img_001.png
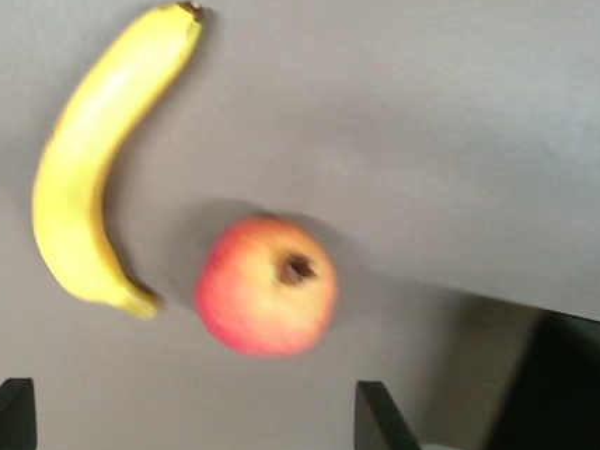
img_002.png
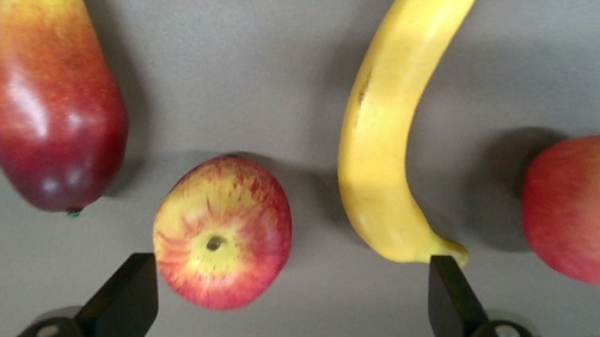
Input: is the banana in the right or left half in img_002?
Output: right
